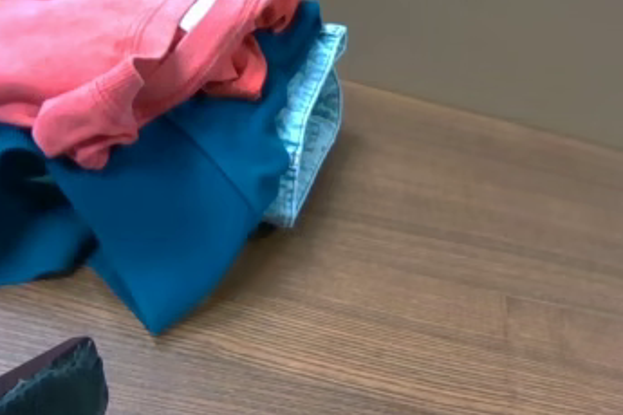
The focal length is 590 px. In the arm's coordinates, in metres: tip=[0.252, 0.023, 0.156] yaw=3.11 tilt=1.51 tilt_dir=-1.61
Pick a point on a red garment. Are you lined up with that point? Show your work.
Red garment: pixel (73, 31)
Going straight down, the gripper lands: below the picture
Error right in the picture ≈ -0.149 m
Error up in the picture ≈ 0.208 m
Picture right, in the arm's axes = (cos(yaw), sin(yaw)) = (cos(3.11), sin(3.11)) = (-1.000, 0.032)
Picture up, in the arm's axes = (-sin(yaw), cos(yaw)) = (-0.032, -1.000)
Move = error right × picture right + error up × picture up = -0.149 × (-1.000, 0.032) + 0.208 × (-0.032, -1.000) = (0.142, -0.213) m
Goal = tip + move = (0.252, 0.023) + (0.142, -0.213) = (0.394, -0.190) m
Length of the move = √(0.142² + (-0.213)²) = 0.256 m
Lined up (within 0.02 m)? 0.256 ≥ 0.02, so no
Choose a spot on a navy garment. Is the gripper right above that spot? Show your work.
Navy garment: pixel (20, 212)
Going straight down, the gripper lands: below the picture
Error right in the picture ≈ -0.162 m
Error up in the picture ≈ 0.174 m
Picture right, in the arm's axes = (cos(yaw), sin(yaw)) = (cos(3.11), sin(3.11)) = (-1.000, 0.032)
Picture up, in the arm's axes = (-sin(yaw), cos(yaw)) = (-0.032, -1.000)
Move = error right × picture right + error up × picture up = -0.162 × (-1.000, 0.032) + 0.174 × (-0.032, -1.000) = (0.156, -0.179) m
Goal = tip + move = (0.252, 0.023) + (0.156, -0.179) = (0.408, -0.156) m
Length of the move = √(0.156² + (-0.179)²) = 0.237 m
Lined up (within 0.02 m)? 0.237 ≥ 0.02, so no
